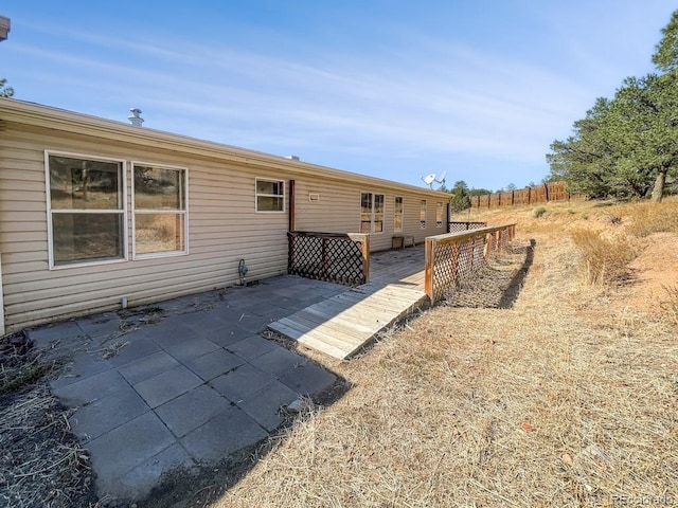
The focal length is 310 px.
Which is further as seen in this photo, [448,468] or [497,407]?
[497,407]

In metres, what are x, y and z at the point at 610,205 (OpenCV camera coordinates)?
(15.09, -2.68, 17.25)

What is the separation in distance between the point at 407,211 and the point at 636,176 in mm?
12790

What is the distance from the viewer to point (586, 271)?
544 centimetres

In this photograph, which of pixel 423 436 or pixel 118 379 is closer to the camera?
pixel 423 436

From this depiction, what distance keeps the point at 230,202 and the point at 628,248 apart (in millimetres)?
7902

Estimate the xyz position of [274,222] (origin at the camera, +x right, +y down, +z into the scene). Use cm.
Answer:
(-140, -68, 681)

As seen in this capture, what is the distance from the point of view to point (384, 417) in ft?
7.50

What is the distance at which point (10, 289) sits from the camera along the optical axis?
361 cm

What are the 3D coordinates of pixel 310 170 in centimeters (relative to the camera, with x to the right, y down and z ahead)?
(-65, -192, 719)

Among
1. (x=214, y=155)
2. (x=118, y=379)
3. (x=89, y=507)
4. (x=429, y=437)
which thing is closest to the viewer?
(x=89, y=507)

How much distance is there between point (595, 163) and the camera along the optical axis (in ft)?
60.7

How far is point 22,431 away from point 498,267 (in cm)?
876

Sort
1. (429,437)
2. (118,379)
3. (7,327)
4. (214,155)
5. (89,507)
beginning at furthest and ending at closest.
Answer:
(214,155), (7,327), (118,379), (429,437), (89,507)

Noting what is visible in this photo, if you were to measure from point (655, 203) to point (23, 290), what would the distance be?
1902cm

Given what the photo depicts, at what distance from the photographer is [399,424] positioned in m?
2.20

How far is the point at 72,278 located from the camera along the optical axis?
409 cm

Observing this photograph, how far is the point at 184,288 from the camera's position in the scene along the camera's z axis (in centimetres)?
534

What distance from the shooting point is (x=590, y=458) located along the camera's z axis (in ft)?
5.97

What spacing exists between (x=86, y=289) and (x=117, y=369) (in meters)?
1.96

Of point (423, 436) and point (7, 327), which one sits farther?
point (7, 327)

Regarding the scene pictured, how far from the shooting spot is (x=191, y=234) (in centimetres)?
532

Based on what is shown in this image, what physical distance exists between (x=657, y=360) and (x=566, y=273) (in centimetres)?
405
